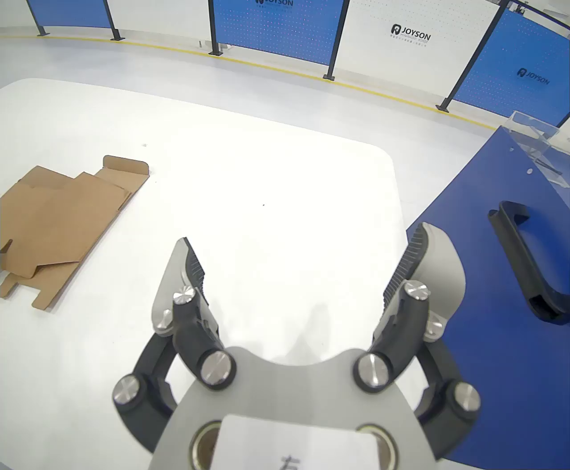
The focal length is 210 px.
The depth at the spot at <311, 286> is twenty-six centimetres.
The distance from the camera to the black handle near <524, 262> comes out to twenty centimetres.
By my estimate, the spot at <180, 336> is seven centimetres from the camera.
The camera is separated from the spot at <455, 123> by two hundred forty-six centimetres.
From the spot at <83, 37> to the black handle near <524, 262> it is four hundred eighty-eight centimetres.
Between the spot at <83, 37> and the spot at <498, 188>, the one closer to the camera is the spot at <498, 188>.
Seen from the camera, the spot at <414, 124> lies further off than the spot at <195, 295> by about two hundred eighteen centimetres.
